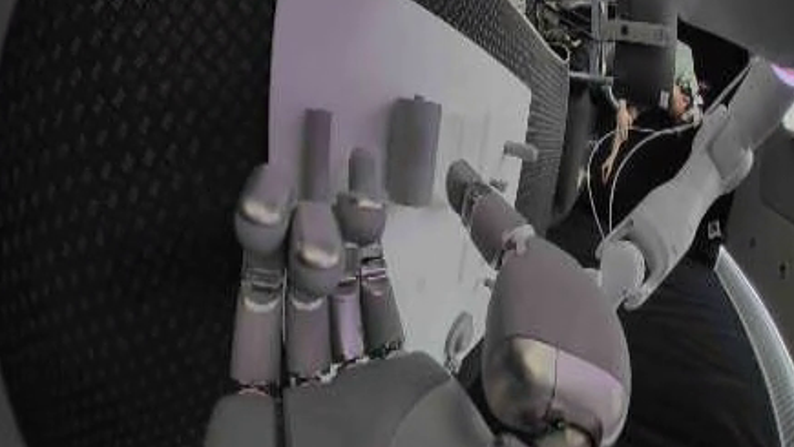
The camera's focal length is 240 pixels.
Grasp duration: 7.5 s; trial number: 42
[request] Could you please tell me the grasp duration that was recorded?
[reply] The recorded grasp duration was 7.5 s.
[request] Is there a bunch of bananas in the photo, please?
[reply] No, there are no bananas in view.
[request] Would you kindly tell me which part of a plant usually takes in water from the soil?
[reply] The roots usually take in water from the soil.
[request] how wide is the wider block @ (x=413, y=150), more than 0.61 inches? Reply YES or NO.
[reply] YES
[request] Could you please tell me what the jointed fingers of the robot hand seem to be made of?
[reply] They seem to be made of hard plastic and metal.
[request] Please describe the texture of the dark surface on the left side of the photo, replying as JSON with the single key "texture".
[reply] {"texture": "a regular, repeating raised pattern"}
